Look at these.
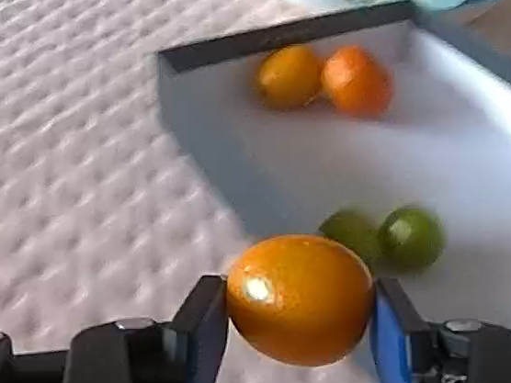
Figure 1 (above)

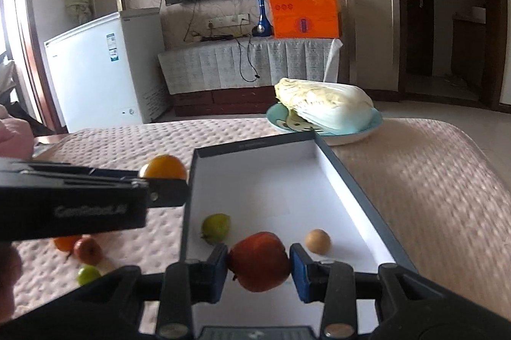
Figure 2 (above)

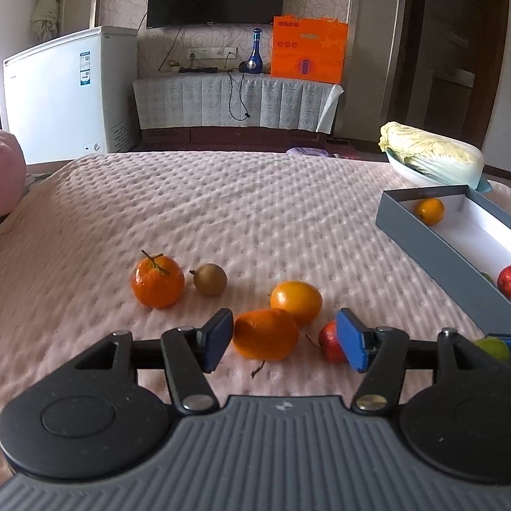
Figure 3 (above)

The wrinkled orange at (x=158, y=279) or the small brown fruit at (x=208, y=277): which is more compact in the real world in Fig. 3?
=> The small brown fruit
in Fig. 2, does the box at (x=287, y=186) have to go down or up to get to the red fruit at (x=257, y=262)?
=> Down
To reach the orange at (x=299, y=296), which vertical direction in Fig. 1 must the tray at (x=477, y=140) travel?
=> Down
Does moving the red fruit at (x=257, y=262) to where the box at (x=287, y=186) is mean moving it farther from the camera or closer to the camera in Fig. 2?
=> Farther
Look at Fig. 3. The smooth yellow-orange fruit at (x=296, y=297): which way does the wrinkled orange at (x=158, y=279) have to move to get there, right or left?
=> Right
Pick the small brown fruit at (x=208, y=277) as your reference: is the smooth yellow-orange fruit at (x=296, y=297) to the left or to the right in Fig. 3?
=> Right
